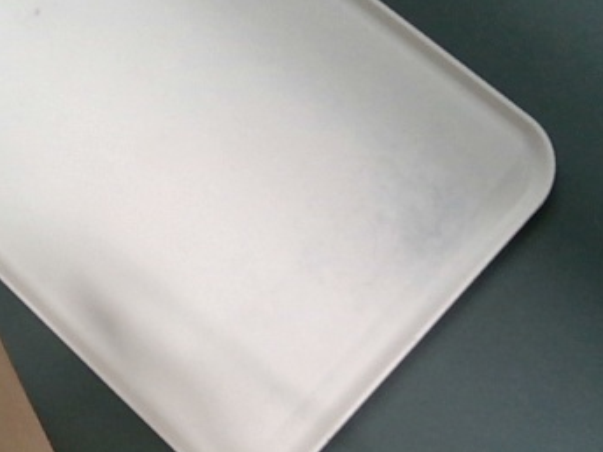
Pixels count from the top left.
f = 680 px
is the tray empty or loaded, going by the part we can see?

The visible part of the tray is empty.

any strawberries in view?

No, there are no strawberries in view.

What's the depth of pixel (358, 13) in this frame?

About 413 mm from the camera.

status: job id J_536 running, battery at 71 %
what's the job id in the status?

The job id is J_536.

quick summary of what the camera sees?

A pale, empty tray with a raised rim and rounded corners lies at an angle on a dark grey-green surface, with a bit of brown at the lower left.

